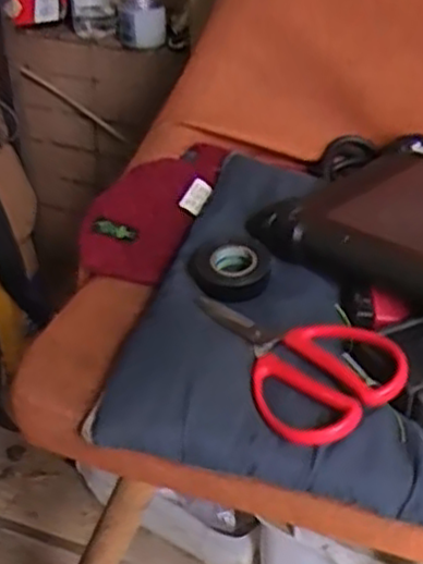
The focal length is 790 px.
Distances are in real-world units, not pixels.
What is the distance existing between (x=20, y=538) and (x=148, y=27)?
27.05 inches

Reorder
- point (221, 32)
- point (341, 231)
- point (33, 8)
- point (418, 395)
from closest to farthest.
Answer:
point (418, 395), point (341, 231), point (221, 32), point (33, 8)

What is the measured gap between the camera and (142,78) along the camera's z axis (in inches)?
44.22

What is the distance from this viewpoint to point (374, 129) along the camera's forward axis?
79.5 centimetres

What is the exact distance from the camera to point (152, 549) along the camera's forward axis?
0.947 metres

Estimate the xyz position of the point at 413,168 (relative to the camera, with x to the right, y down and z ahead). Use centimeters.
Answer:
(18.6, -10.2, 74.3)

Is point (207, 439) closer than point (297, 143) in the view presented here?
Yes

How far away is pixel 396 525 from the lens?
0.493 metres

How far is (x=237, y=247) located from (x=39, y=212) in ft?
2.109

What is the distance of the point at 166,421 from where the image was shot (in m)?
0.536

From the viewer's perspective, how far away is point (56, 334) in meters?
0.647

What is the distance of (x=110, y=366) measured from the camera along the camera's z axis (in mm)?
598

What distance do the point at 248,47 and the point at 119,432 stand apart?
420 mm

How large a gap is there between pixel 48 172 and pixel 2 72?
0.156 meters

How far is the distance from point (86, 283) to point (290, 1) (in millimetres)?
329

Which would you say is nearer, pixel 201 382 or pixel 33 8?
pixel 201 382

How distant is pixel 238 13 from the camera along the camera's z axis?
778 millimetres

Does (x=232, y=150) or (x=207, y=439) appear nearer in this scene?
(x=207, y=439)

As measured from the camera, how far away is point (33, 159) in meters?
1.264

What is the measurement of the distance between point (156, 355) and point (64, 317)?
0.108 m

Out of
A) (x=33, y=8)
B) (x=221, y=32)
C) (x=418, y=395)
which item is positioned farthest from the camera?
(x=33, y=8)

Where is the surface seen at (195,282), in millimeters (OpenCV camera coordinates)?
(-13, 2, 657)

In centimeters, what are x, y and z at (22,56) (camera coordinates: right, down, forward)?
(-26.7, -31.4, 118.4)
